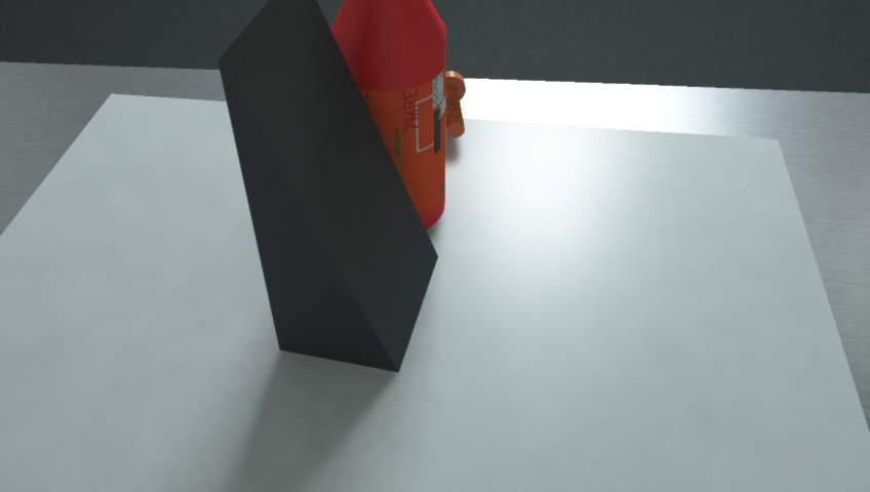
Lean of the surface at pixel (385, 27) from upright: 27°
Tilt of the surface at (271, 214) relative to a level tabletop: 90°
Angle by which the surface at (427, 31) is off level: 62°
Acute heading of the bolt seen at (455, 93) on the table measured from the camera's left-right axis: 86°
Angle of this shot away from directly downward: 47°
